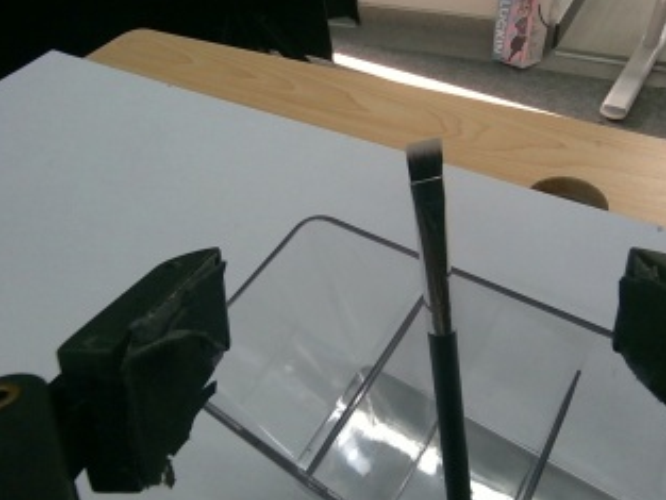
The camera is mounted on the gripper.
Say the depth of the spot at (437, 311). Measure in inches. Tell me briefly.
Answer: The spot at (437, 311) appears at a camera distance of 4.5in.
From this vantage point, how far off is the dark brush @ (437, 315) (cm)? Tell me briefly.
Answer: The distance from the camera to the dark brush @ (437, 315) is 11.6cm.
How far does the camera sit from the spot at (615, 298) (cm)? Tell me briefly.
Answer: The spot at (615, 298) sits 20.8cm from the camera.
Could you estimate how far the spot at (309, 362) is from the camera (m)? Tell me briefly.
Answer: Along the camera's viewing axis, the spot at (309, 362) is 0.207m out.
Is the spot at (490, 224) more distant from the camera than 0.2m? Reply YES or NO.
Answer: YES
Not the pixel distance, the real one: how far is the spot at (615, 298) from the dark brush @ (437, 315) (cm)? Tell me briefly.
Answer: The dark brush @ (437, 315) lies at a distance from the spot at (615, 298) of about 14.2cm.
